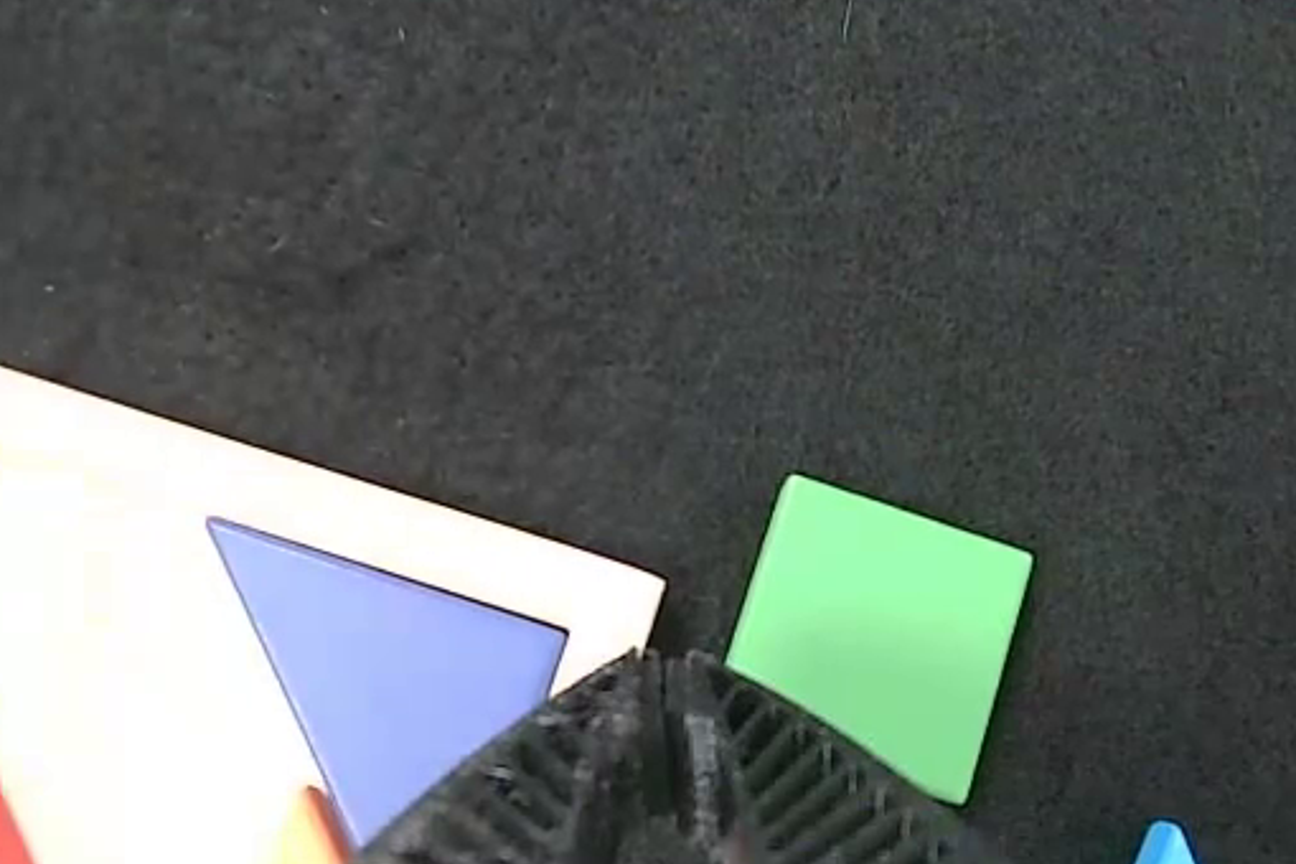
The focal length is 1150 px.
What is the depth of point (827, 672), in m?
0.152
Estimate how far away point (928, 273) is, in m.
0.170
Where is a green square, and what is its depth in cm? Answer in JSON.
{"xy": [880, 613], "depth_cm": 15.4}
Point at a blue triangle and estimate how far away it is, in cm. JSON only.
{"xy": [400, 672], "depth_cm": 14.8}
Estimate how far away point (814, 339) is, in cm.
16.7
